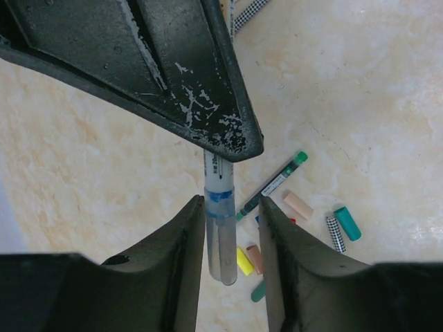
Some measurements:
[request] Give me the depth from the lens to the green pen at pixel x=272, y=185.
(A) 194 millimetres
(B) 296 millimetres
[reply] (B)
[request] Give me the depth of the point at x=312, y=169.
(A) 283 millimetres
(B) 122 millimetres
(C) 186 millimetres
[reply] (A)
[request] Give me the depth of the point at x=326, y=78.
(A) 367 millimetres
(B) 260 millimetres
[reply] (B)
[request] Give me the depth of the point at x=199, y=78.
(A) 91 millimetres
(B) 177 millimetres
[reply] (A)
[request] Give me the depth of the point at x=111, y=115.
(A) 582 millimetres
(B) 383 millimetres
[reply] (B)
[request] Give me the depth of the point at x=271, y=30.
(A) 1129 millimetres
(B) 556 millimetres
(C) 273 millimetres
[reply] (C)
